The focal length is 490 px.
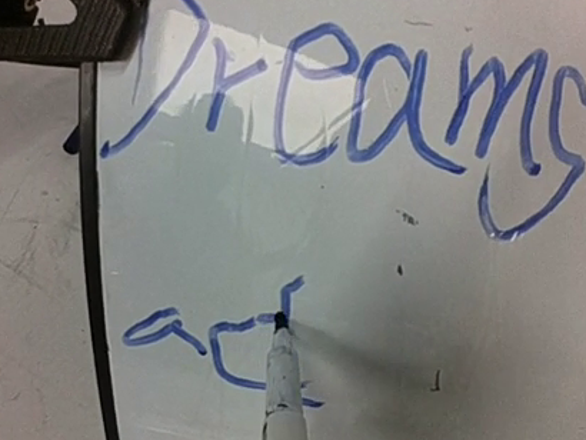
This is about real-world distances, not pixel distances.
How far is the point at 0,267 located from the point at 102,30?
0.21 metres

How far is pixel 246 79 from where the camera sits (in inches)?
4.53

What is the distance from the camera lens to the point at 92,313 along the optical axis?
145 mm

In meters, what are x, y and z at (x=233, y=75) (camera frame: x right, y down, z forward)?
(-0.014, -0.035, 0.115)

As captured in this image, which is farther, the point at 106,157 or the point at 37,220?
the point at 37,220

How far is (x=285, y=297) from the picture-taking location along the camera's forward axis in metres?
0.13

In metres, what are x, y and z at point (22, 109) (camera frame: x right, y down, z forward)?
(-0.222, -0.096, 0.360)

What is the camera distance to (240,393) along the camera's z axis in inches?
5.57

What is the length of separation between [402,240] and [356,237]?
0.01m

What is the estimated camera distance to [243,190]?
0.12m

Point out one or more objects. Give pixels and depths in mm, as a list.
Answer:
- white marker (285, 412): 103 mm

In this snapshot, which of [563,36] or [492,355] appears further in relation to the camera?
[492,355]

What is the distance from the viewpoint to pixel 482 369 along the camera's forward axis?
0.12 meters

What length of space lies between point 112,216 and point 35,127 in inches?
10.55

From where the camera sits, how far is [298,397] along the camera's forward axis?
4.26 inches

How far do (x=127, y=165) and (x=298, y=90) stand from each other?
0.05m

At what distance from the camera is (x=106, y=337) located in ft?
0.48

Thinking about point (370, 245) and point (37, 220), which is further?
point (37, 220)
